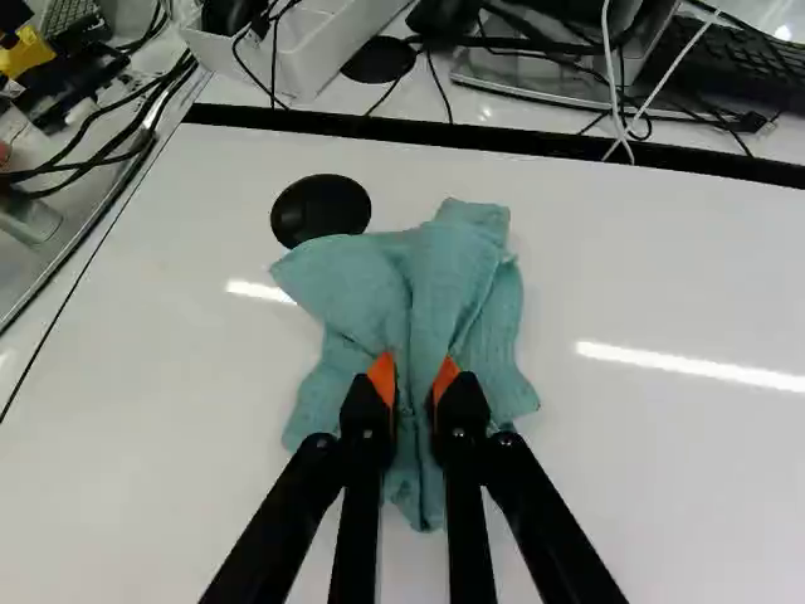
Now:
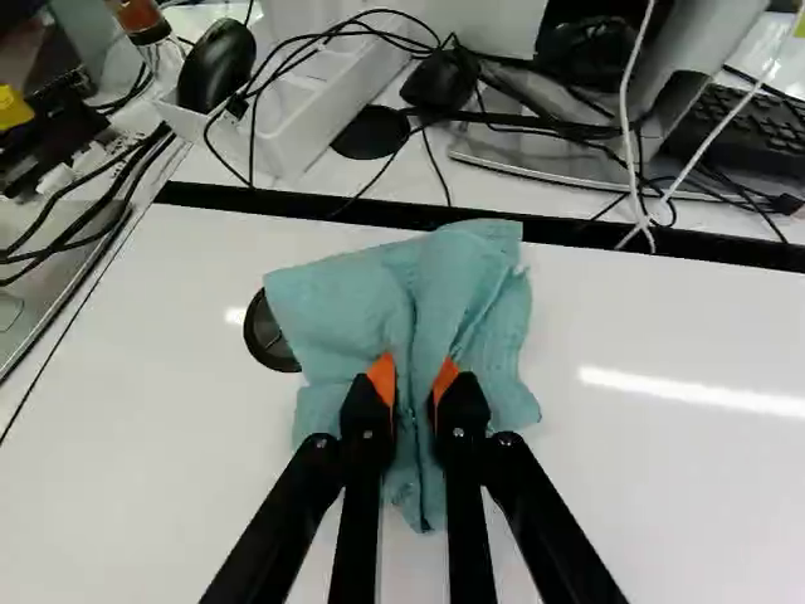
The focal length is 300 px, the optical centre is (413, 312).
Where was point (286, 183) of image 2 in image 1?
[303, 102]
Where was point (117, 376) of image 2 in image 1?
[165, 258]
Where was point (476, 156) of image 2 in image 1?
[476, 78]
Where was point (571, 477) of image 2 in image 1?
[548, 327]
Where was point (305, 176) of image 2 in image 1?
[319, 97]
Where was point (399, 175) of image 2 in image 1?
[405, 94]
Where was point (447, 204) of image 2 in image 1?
[449, 121]
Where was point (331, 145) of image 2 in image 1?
[341, 70]
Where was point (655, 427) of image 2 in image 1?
[620, 292]
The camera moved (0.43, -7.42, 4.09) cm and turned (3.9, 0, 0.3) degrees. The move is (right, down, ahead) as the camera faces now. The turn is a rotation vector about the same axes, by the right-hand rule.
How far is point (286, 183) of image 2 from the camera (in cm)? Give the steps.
Same point in image 1: (303, 102)
Lens distortion: small
Without the rotation = (303, 102) rotated by (-3.9, 0, -0.3) degrees = (307, 132)
Shift in y = 132 − 183 = -51 px
Pixels from centre = 132 − 312 = -180 px
Depth = (focal length × move down − pixels from centre × move ahead) / shift = (300 × (-7.42) − (-180) × 4.09) / (-51) = (-2226 − (-736.2)) / (-51) = -1489.8 / (-51) = 29.2 cm
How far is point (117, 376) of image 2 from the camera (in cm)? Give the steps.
Same point in image 1: (165, 258)
Lens distortion: small
Without the rotation = (165, 258) rotated by (-3.9, 0, -0.3) degrees = (167, 280)
Shift in y = 280 − 376 = -96 px
Pixels from centre = 280 − 312 = -32 px
Depth = (focal length × move down − pixels from centre × move ahead) / shift = (300 × (-7.42) − (-32) × 4.09) / (-96) = (-2226 − (-130.88)) / (-96) = -2095.12 / (-96) = 21.8 cm
